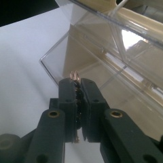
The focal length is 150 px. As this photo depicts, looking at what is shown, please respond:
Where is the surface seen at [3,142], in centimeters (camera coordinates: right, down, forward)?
(-2.9, 2.3, 5.2)

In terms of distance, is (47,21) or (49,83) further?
(47,21)

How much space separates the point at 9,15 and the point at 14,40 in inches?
30.82

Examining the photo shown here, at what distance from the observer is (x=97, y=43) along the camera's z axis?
0.235 meters

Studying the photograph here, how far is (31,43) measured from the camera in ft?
1.474

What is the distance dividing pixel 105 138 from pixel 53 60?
22.7 centimetres

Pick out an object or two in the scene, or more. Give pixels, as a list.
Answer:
- small coppery ring (75,75)

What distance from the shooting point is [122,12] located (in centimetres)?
27.9

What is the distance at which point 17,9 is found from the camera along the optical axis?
1074 millimetres

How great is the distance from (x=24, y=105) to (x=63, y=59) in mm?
129

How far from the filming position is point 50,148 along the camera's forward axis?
4.8cm

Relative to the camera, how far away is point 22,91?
32.5 centimetres

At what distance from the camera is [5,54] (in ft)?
1.361

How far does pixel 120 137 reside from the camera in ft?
0.180

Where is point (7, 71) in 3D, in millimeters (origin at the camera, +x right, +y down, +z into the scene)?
(-198, -28, 371)

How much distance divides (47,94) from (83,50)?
0.128 meters

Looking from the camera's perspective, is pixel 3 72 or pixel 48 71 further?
pixel 3 72

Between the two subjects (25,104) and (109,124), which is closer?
(109,124)
